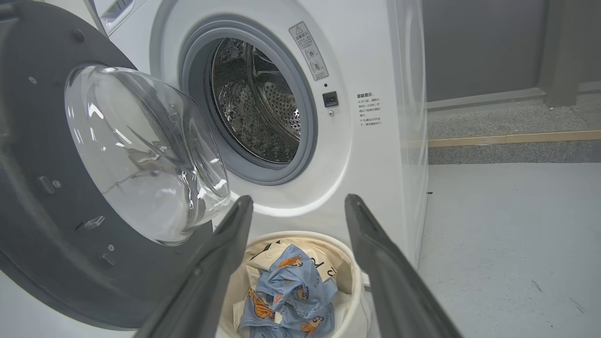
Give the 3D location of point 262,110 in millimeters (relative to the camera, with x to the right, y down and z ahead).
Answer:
(-129, -210, 839)

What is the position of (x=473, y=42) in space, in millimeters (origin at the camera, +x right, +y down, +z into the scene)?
(754, -542, 961)

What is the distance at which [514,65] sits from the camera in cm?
94.3

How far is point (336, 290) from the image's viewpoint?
0.439 metres

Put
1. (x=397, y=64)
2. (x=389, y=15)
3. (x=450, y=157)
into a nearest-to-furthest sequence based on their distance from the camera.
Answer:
(x=389, y=15) → (x=397, y=64) → (x=450, y=157)

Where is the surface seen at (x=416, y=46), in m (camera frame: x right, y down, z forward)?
(0.241, -0.249, 0.464)

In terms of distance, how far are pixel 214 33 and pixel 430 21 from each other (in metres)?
1.014

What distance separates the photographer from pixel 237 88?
2.297ft

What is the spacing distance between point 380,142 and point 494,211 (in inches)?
23.57

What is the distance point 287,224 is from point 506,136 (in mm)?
843

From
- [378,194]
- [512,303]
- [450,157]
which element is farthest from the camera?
[450,157]

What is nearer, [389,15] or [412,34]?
[389,15]

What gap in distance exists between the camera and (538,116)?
0.824 meters

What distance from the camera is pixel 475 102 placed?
1.043 m

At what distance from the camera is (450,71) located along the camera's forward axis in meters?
1.047

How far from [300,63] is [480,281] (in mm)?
615

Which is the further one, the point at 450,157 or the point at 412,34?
the point at 450,157

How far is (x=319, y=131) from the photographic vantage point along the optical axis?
40.6 centimetres

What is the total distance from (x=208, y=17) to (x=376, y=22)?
286 millimetres

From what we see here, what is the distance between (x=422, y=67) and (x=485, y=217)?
47.5 centimetres

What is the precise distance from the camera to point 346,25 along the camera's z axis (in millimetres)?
285

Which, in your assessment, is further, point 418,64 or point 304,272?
point 418,64

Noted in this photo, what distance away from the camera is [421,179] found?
1.932 ft
